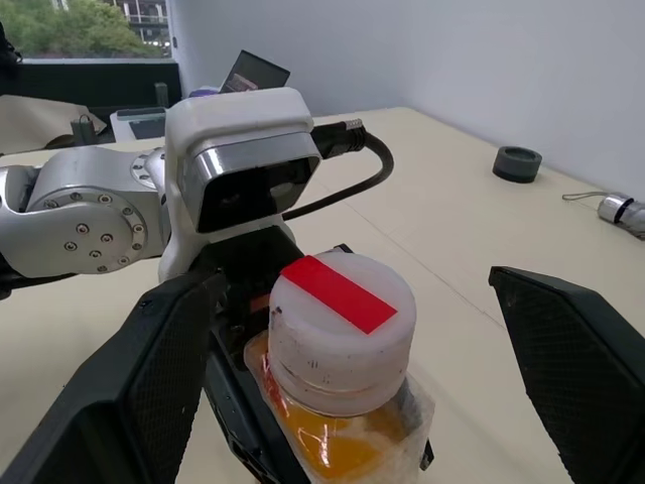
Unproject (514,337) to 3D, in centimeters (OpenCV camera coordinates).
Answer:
(4.6, 2.2, 9.3)

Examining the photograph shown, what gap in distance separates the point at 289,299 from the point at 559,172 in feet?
2.205

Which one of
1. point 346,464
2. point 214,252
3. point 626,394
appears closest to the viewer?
point 626,394

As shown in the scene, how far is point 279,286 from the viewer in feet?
0.366

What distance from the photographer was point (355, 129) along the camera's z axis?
168 mm

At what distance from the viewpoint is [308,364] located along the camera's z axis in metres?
0.099

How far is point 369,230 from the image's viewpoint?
0.454 meters

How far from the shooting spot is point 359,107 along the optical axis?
3.125 feet

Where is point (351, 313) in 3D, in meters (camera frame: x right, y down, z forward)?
(0.009, 0.018, 0.102)

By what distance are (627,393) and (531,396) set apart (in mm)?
26

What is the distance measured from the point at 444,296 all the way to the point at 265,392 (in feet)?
0.920

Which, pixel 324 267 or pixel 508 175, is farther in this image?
pixel 508 175

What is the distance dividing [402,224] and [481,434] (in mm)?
261

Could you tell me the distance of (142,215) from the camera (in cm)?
20.6

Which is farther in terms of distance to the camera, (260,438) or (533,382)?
(260,438)

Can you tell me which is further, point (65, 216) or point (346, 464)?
point (65, 216)

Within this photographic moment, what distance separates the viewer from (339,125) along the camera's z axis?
162 millimetres

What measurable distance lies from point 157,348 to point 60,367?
273mm

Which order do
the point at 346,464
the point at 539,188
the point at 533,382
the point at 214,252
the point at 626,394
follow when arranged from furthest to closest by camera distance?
the point at 539,188 > the point at 214,252 > the point at 346,464 > the point at 533,382 > the point at 626,394

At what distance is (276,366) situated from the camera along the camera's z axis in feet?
0.360

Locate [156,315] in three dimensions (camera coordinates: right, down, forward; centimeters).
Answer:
(-2.9, 1.3, 7.2)

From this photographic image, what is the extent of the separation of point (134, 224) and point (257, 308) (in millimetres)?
96

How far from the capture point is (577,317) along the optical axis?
7.1 cm
